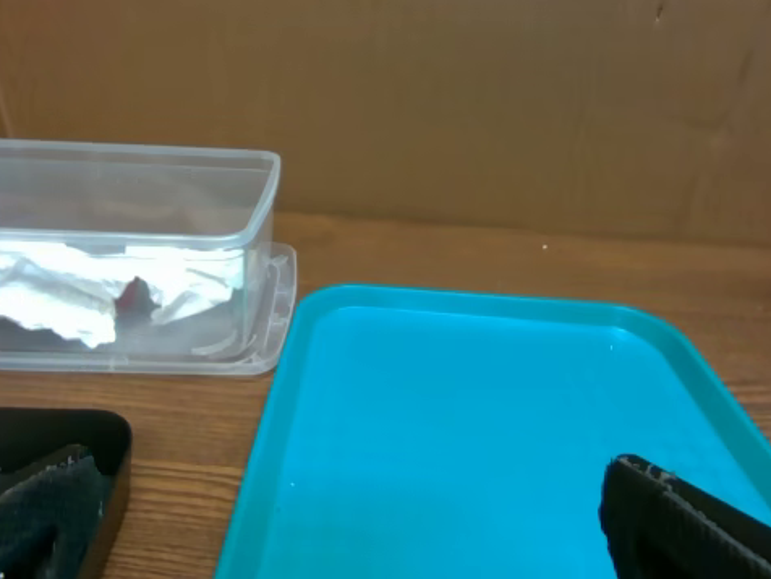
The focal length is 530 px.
**fingers to the large teal serving tray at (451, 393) how far
In centimetres, please. Round it.**
27 centimetres

